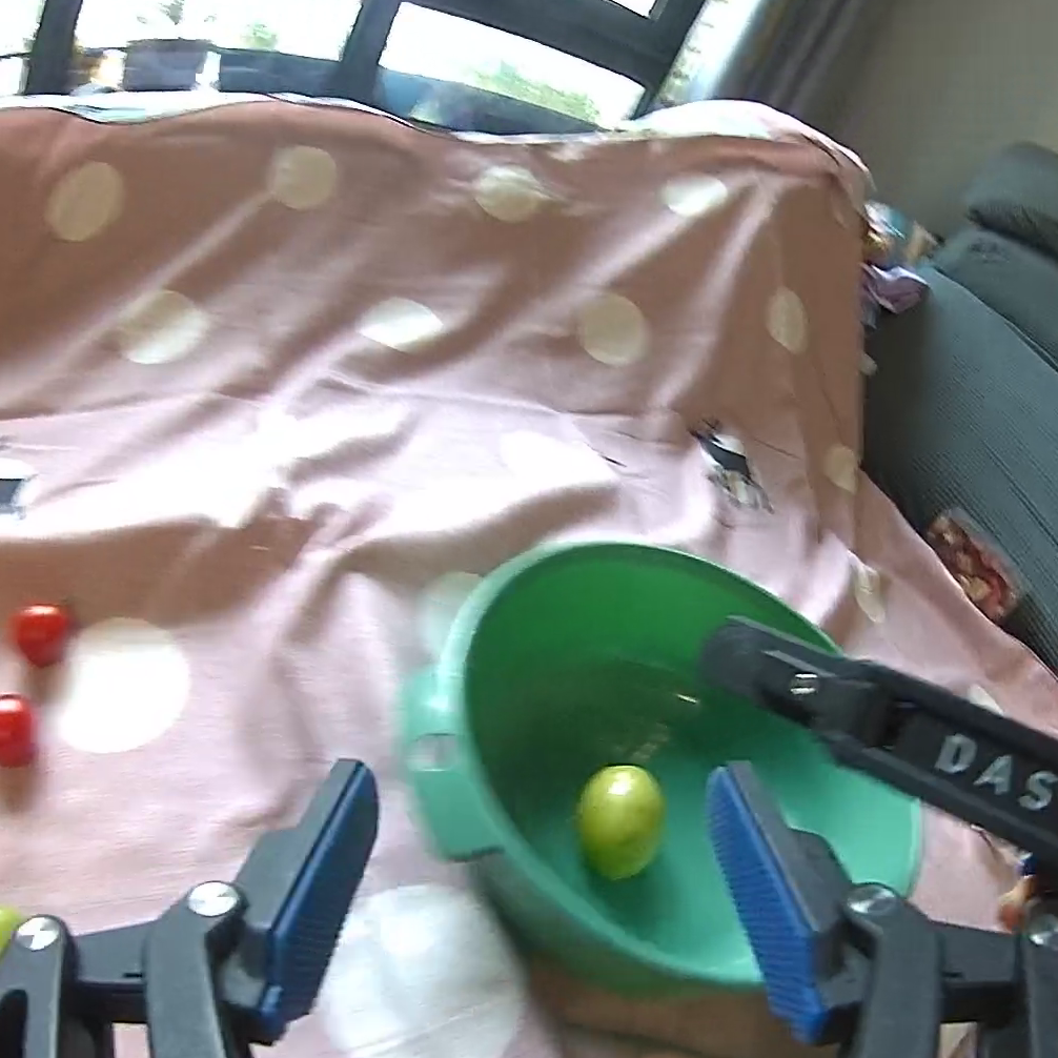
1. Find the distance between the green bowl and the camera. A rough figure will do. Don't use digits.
Thirty-one centimetres.
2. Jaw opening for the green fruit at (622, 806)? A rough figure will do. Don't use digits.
Three centimetres.
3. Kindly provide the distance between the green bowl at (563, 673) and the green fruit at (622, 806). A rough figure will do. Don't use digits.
Eight centimetres.
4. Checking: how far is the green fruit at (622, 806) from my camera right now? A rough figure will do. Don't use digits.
Twenty-four centimetres.
